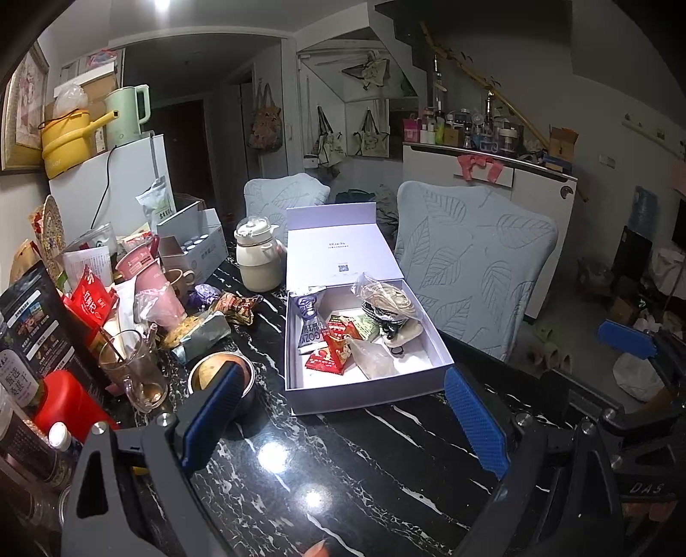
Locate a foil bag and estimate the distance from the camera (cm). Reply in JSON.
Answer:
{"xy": [202, 336], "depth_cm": 40.3}

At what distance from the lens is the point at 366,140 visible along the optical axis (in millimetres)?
2263

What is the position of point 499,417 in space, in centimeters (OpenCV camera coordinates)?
(5.4, 4.4, 7.1)

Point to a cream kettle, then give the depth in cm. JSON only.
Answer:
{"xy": [257, 255], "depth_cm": 52.3}

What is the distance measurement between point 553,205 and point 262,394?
1.611 m

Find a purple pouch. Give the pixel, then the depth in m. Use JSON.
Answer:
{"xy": [311, 317], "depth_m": 0.424}

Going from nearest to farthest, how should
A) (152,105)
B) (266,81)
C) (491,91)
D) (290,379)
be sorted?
(290,379), (491,91), (266,81), (152,105)

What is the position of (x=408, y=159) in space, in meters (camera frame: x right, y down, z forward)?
(0.464, -0.905, 1.629)

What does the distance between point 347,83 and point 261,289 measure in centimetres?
231.5

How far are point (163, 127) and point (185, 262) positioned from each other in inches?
137.45

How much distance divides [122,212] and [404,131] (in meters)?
1.723

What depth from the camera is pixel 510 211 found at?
0.548 meters

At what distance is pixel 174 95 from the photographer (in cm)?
224.1

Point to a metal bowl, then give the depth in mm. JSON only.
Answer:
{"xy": [208, 368], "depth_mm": 295}

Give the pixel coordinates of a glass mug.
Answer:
(133, 369)

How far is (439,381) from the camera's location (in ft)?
1.095

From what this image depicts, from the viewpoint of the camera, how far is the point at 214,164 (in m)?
3.166

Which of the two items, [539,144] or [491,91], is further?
[491,91]

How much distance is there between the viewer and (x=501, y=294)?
1.846ft

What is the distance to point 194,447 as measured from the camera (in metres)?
0.062

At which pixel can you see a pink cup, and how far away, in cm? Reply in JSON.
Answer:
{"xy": [150, 274], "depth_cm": 40.6}

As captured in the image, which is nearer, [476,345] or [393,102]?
[476,345]

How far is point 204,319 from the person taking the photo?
41.5cm
